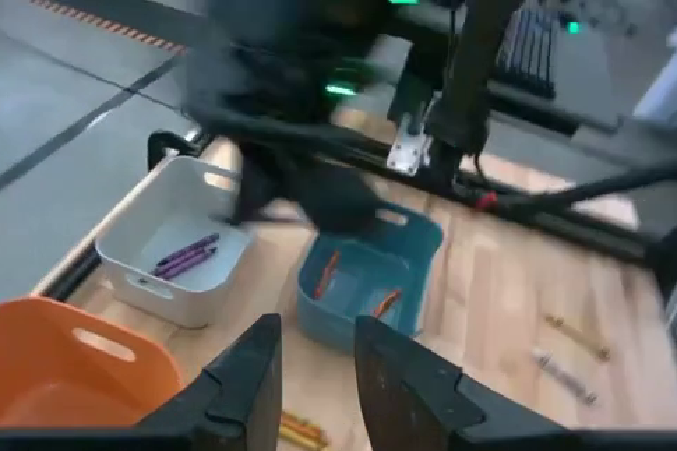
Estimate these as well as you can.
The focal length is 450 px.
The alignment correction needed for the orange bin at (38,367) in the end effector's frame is 24 centimeters left and 19 centimeters down.
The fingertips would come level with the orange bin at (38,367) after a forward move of 26 centimeters.
